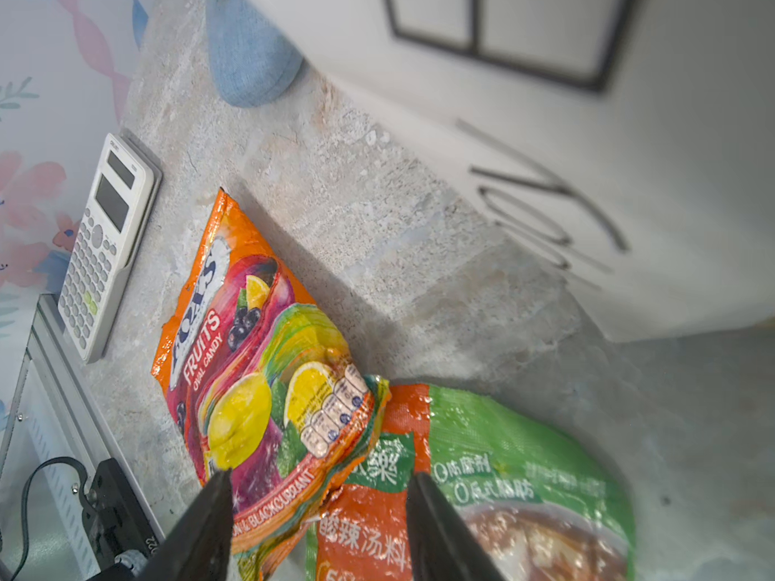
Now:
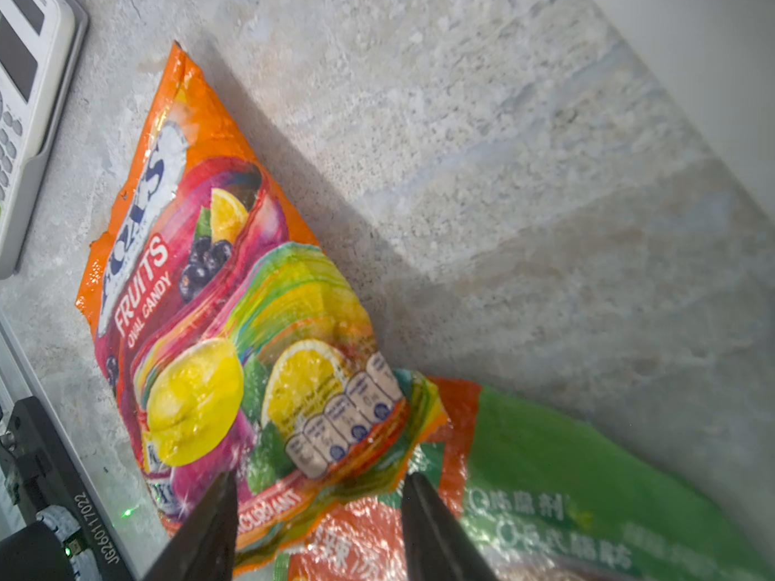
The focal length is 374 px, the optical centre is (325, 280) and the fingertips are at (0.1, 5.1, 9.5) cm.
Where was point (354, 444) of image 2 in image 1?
[343, 427]
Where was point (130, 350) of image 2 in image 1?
[195, 392]
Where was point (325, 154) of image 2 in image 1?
[318, 245]
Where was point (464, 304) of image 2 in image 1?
[413, 332]
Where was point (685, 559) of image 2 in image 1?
[560, 479]
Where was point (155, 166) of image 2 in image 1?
[210, 265]
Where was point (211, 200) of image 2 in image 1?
[246, 282]
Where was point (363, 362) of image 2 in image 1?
[342, 371]
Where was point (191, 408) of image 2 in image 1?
[238, 425]
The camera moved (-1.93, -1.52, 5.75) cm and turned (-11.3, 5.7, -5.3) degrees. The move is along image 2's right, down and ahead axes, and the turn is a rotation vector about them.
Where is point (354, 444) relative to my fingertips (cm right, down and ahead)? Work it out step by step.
Match in image 1: (343, 427)
Lens distortion: small
With the camera's turn undone = (343, 427) rotated by (11.3, -5.7, 5.3) degrees = (296, 347)
Shift in y = 347 - 444 = -97 px
Pixels from centre = 347 - 280 = 67 px
Depth = (focal length * move down - pixels from centre * move ahead) / shift = (374 * (-1.52) - 67 * 5.75) / (-97) = (-568.48 - 385.25) / (-97) = -953.73 / (-97) = 9.8 cm
Right of the camera ≈ 0.8 cm
Down from the camera ≈ 4.0 cm
Offset = (right, down, depth) - fingertips = (0.8, 4.0, 9.8) - (0.1, 5.1, 9.5) = (0.7, -1.1, 0.3) cm
If I closed now, would that point be between the fingertips? maybe
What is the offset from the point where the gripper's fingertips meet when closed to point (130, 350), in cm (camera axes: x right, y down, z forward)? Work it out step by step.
Match in image 1: (195, 392)
Lens distortion: small, but non-square pixels can throw off triangulation
Estimated depth ≈ 14.2 cm
Right of the camera ≈ -7.4 cm
Down from the camera ≈ 2.5 cm
Offset = (right, down, depth) - fingertips = (-7.4, 2.5, 14.2) - (0.1, 5.1, 9.5) = (-7.5, -2.6, 4.7) cm
If I closed now, would that point be between the fingertips? no
